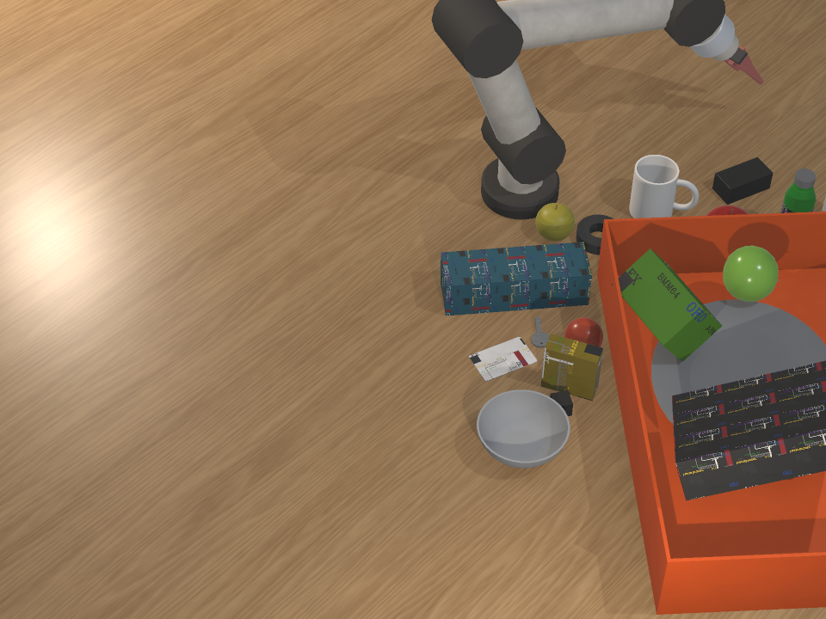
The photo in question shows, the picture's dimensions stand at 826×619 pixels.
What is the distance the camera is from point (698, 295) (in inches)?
97.76

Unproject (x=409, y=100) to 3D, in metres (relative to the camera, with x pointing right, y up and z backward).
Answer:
(-0.007, 0.354, -2.790)

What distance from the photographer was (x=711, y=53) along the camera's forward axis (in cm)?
257.0

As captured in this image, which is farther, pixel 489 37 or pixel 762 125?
pixel 762 125

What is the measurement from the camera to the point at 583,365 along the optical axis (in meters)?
2.30

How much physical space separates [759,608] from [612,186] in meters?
0.80

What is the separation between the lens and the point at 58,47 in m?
2.88

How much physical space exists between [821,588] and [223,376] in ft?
2.89

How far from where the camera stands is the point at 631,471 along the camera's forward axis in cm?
226.4

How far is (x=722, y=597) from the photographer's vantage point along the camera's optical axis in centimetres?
208.9

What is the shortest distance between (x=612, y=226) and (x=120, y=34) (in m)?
1.01

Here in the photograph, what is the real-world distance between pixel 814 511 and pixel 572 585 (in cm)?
35.1

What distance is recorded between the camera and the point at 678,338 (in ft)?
7.53

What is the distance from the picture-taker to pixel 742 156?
2.70 metres

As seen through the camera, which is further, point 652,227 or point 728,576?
point 652,227

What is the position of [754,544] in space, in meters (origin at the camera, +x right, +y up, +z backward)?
(0.451, -0.311, -2.180)

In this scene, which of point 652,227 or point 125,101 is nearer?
point 652,227
